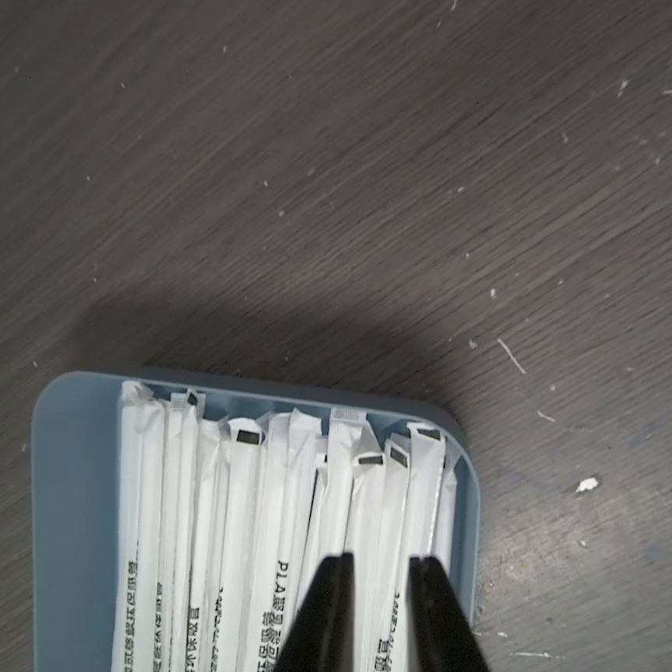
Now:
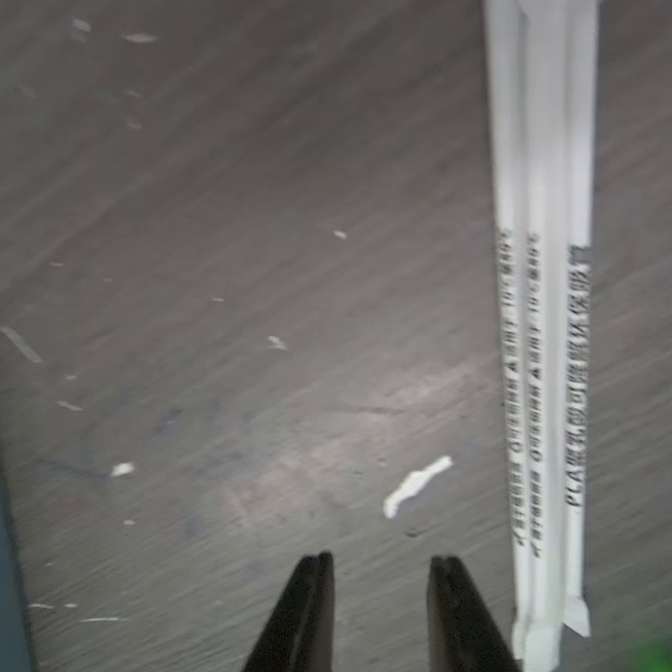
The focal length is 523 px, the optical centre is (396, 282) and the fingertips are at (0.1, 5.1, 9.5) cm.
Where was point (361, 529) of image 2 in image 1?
out of view
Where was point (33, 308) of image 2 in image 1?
[529, 322]
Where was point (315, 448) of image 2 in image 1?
out of view
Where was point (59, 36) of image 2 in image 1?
[603, 94]
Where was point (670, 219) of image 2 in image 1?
out of view
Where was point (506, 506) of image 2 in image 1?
out of view
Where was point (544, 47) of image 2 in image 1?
out of view
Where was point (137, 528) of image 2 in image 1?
[591, 551]
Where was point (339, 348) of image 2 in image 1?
out of view
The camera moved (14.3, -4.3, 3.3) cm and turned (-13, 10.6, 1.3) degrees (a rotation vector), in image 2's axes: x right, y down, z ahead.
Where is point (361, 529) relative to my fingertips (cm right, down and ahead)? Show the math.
In image 1: out of view, so can't triangulate
Depth by eye ≈ 20.2 cm
Right of the camera ≈ -1.4 cm
Down from the camera ≈ 8.9 cm
Offset = (right, down, depth) − fingertips = (-1.4, 8.9, 20.2) − (0.1, 5.1, 9.5) = (-1.5, 3.8, 10.7) cm
Is that point where the fingertips would close? no
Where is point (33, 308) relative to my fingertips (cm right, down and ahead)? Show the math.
In image 1: (529, 322)
Lens distortion: small
Corrected for the turn = (529, 322) rotated by (13, -10.6, -1.3) degrees = (429, 201)
Parallax in x = 429 − 33 = 396 px
Pixels from centre = 429 − 396 = 33 px
Depth = (focal length × move right − pixels from centre × move ahead) / parallax = (523 × 14.3 − 33 × 3.3) / 396 = (7478.9 − 108.9) / 396 = 7370 / 396 = 18.6 cm
Right of the camera = (x − centre x) × depth / focal length = (33 − 396) × 18.6 / 523 = -12.9 cm
Down from the camera = (y − centre y) × depth / focal length = (308 − 282) × 18.6 / 523 = 0.9 cm
Offset = (right, down, depth) − fingertips = (-12.9, 0.9, 18.6) − (0.1, 5.1, 9.5) = (-13.0, -4.2, 9.1) cm
Is that point where the fingertips would close? no
